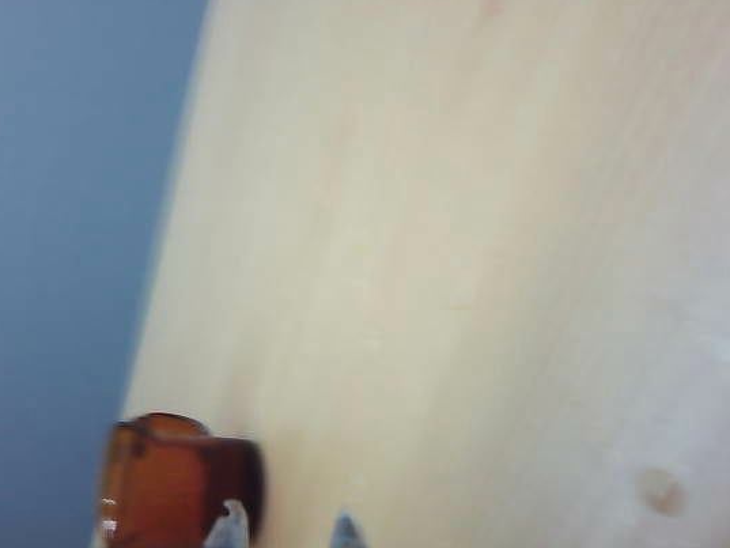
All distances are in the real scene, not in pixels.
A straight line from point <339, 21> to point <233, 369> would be 19 cm long.
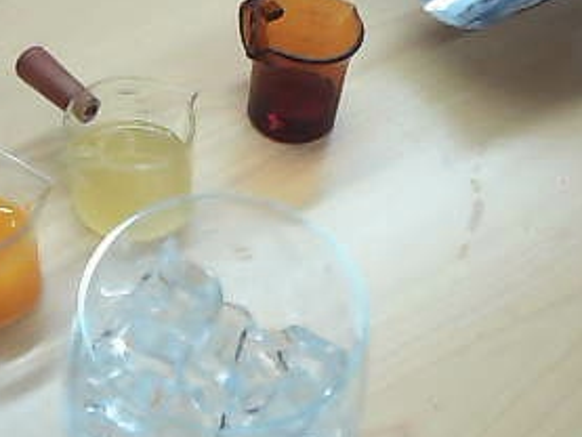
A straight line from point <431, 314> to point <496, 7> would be 20 cm long.
